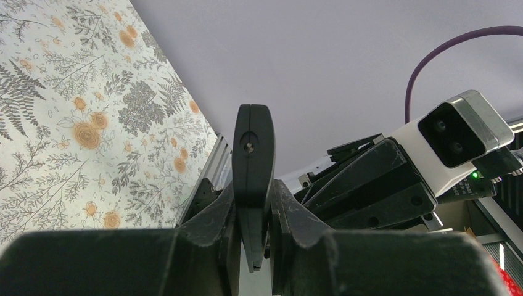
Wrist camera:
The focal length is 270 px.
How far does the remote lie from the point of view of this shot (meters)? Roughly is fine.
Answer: ~0.08 metres
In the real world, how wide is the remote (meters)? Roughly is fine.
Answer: ~0.01 metres
